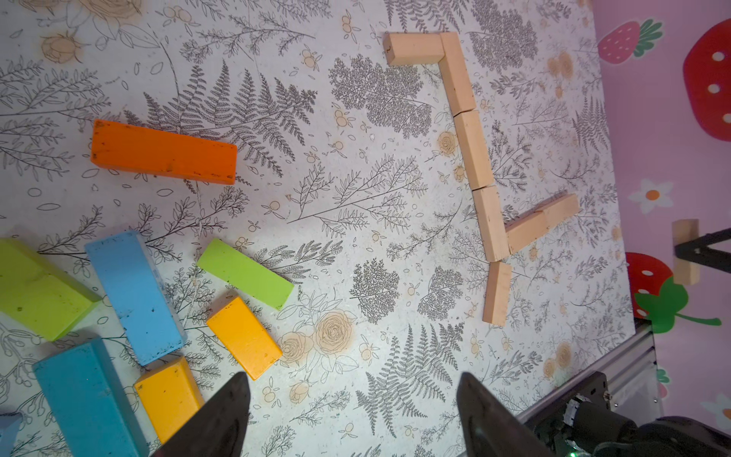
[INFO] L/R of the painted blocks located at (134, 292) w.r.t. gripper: Left
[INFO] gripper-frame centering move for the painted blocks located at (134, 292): Left by 6.1in; down by 1.0in
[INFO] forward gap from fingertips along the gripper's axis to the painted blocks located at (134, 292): 3.2in
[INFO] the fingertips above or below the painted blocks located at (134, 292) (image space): Below
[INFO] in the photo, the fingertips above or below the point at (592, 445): Above
